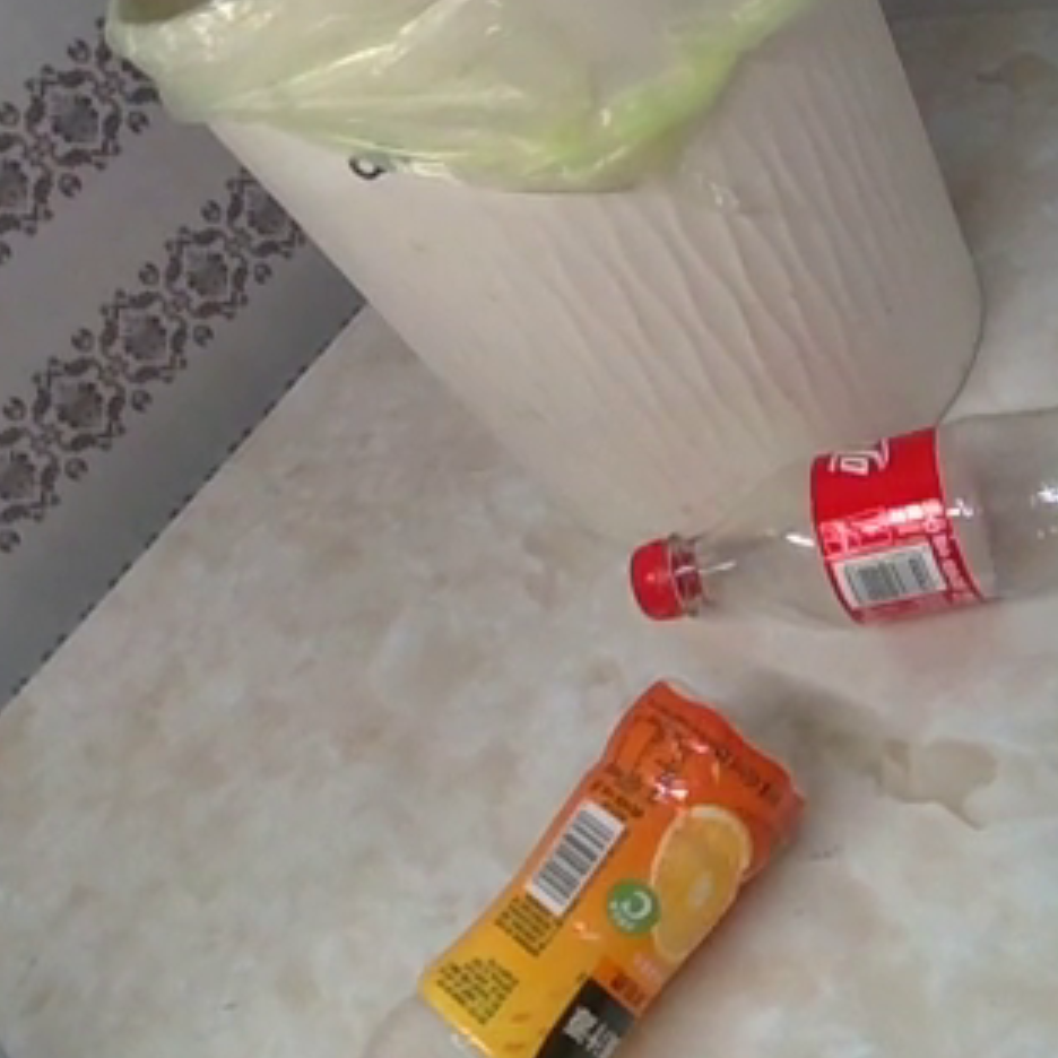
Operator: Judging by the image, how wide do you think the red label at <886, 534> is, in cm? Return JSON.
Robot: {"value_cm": 4.2}
